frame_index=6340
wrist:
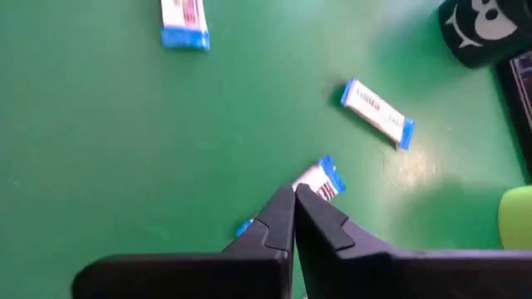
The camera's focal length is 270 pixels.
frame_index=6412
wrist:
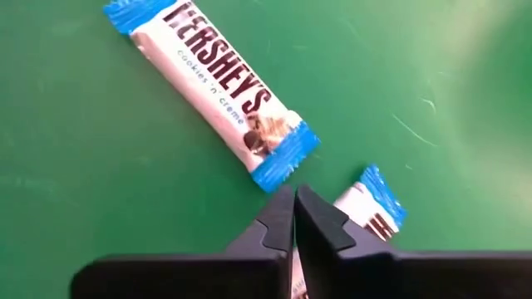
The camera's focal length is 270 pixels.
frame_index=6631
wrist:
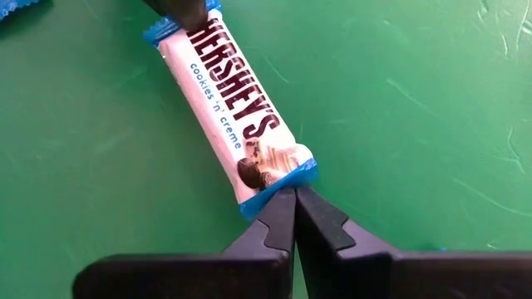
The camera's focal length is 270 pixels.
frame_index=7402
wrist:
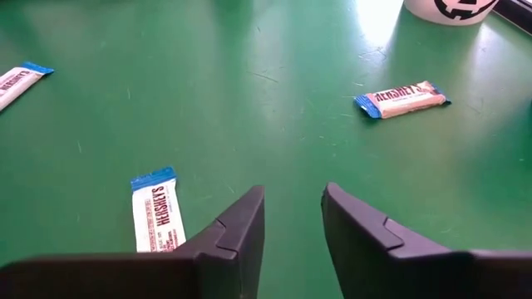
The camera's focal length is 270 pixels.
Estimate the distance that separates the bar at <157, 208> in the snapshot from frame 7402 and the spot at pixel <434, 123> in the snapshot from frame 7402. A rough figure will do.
249 millimetres

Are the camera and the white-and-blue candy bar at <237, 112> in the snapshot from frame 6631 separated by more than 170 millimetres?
No

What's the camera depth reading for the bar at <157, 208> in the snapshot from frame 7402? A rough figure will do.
189 millimetres

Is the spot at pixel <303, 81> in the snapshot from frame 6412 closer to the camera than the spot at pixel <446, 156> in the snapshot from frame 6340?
Yes

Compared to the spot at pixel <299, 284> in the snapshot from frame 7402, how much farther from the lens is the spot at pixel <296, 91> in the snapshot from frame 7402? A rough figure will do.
109 millimetres

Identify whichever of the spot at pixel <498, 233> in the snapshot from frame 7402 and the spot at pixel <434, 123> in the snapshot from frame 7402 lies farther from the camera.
The spot at pixel <434, 123> in the snapshot from frame 7402

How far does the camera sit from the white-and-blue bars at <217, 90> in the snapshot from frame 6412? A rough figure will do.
104 millimetres

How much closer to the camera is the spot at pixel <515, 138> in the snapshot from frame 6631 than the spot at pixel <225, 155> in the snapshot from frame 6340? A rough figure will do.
79 millimetres

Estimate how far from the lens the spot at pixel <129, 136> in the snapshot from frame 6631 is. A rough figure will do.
106 millimetres

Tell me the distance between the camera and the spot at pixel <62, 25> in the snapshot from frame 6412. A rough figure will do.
103 millimetres

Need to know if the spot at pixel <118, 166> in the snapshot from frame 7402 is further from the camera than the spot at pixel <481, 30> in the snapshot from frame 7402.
No

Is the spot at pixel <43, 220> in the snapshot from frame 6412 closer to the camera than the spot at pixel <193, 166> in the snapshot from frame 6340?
Yes

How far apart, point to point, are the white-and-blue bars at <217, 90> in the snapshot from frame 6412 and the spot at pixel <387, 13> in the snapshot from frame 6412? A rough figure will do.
95 millimetres

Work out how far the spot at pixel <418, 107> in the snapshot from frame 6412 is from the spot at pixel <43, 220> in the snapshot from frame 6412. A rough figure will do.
170 millimetres

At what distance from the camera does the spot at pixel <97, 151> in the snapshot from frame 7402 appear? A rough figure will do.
229 millimetres

